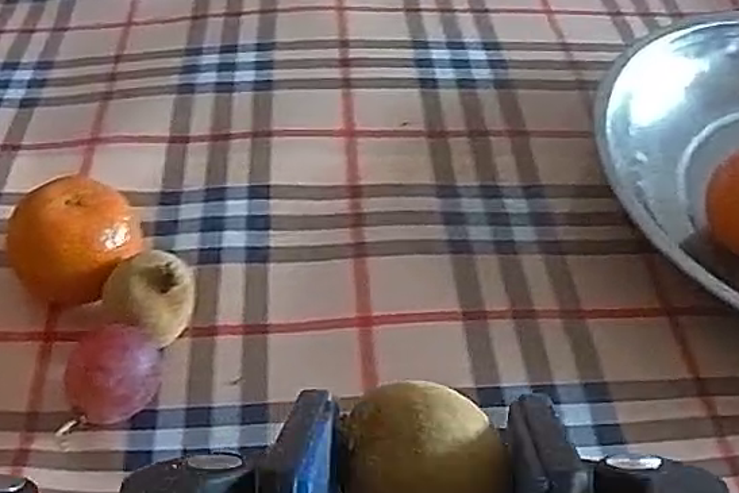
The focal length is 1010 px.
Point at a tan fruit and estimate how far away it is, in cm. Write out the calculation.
Location: (149, 293)
Opposite edges: (111, 273), (192, 312)
Size in pixels = √((192 − 111)² + (312 − 273)²) = 90 px
Real size ≈ 2.6 cm
Distance from the camera = focal length × real size / size in pixels = 1010 × 2.6 / 90 = 29.2 cm
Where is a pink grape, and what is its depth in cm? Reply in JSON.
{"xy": [112, 374], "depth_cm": 25.9}
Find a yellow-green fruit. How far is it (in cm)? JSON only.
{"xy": [423, 469], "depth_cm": 13.1}
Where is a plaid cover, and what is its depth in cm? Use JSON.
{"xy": [247, 23], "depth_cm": 44.8}
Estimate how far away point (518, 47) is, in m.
0.444
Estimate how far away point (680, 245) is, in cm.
34.4
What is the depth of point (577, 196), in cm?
36.6
